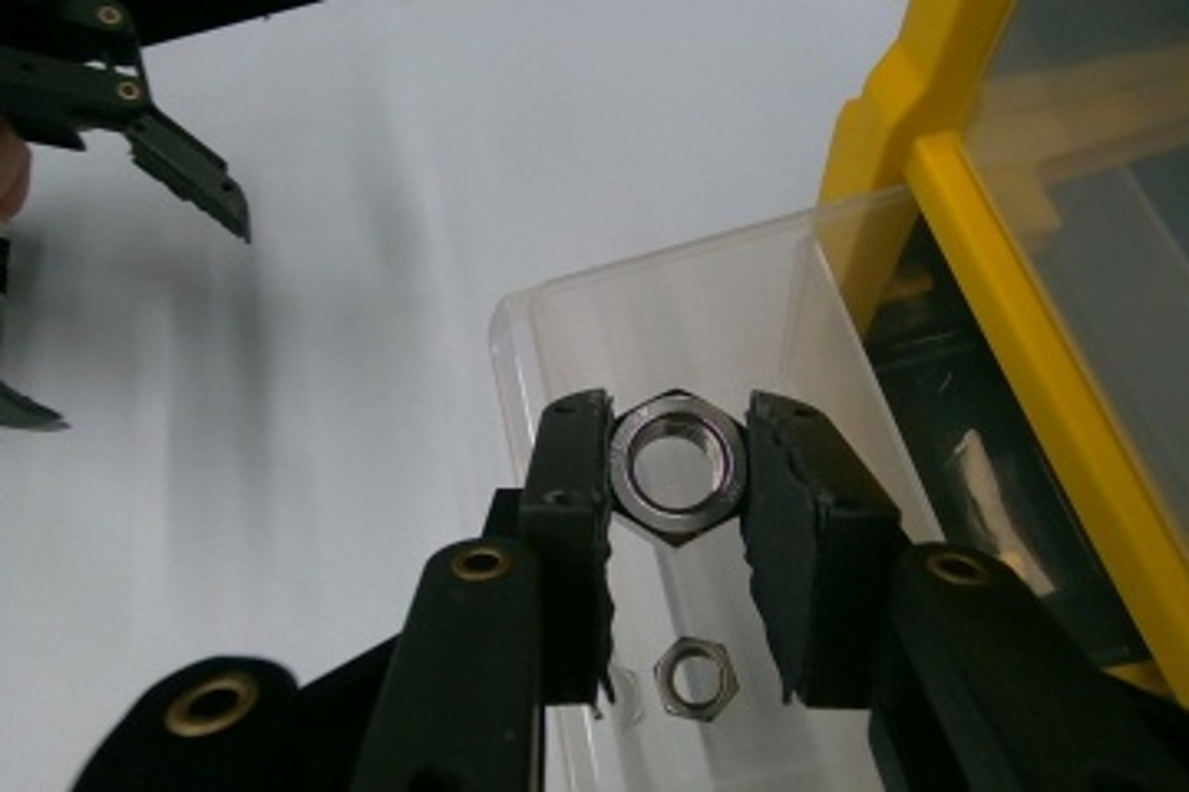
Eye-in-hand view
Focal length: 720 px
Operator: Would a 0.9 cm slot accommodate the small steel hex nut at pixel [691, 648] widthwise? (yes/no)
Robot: No
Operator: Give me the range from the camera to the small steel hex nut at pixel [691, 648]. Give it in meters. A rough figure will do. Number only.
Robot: 0.19
